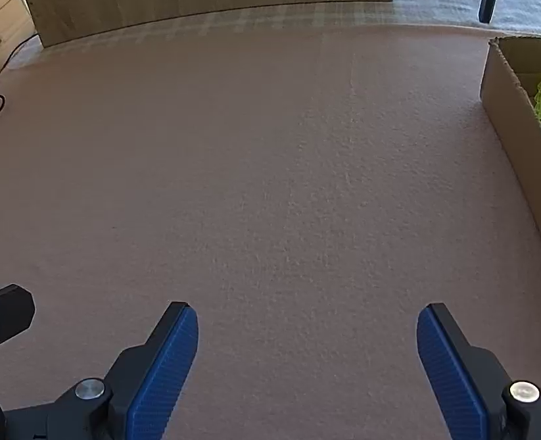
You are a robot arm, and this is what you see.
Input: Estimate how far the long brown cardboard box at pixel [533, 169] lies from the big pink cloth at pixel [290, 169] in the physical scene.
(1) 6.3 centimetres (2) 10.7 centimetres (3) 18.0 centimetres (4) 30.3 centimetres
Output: (3) 18.0 centimetres
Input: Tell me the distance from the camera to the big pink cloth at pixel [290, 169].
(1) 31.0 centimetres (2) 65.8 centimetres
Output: (1) 31.0 centimetres
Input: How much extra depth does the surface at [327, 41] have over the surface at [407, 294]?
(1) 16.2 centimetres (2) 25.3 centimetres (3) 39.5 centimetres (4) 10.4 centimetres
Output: (1) 16.2 centimetres
